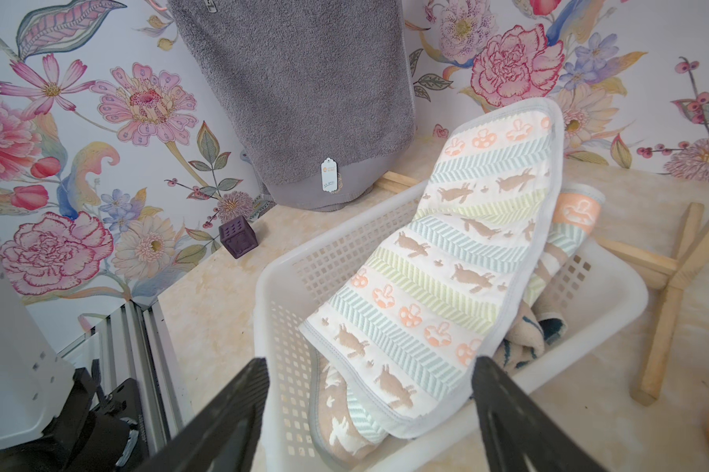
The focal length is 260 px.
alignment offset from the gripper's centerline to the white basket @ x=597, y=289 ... 21.6 cm right / 7.5 cm down
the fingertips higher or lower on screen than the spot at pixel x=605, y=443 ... higher
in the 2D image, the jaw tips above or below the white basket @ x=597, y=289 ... below
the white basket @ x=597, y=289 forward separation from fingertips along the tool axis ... 14.0 cm
